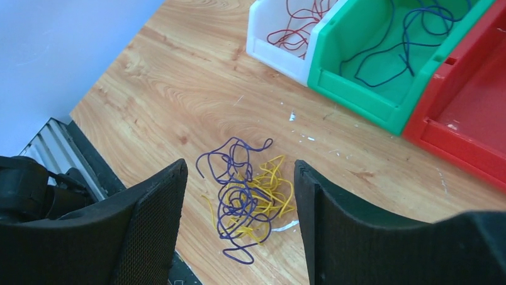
Answer down or up: on screen, which way is the green plastic bin at (353,32) from the red plastic bin at (464,122)?
Answer: up
Picture-wise, is the red plastic bin at (464,122) up or down from the white plastic bin at (268,12)?
Answer: down
If the gripper moves 200 mm forward, will its fingertips undershoot the white plastic bin at (268,12)?
Answer: yes
Along the image's horizontal axis, which side of the jaws does the green plastic bin at (353,32) fall on?
Answer: right
Do the jaws appear to the right of the white plastic bin at (268,12)?
Answer: no
